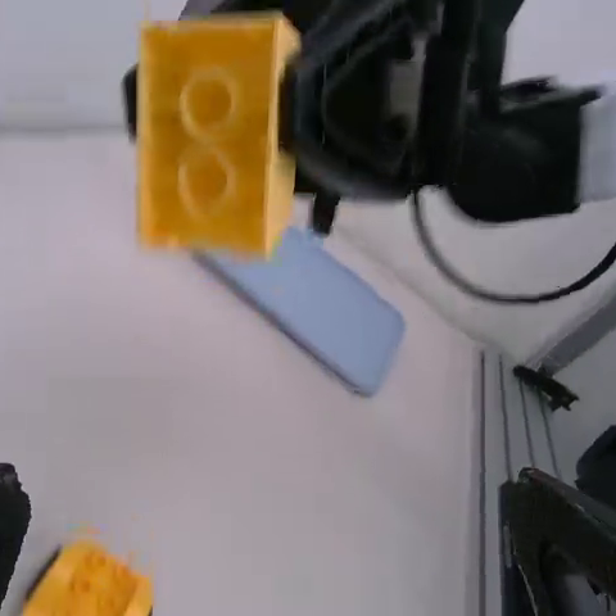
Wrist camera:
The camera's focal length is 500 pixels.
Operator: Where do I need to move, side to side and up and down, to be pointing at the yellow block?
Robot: left: 0.013 metres / up: 0.058 metres
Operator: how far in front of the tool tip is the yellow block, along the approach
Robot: 0.046 metres
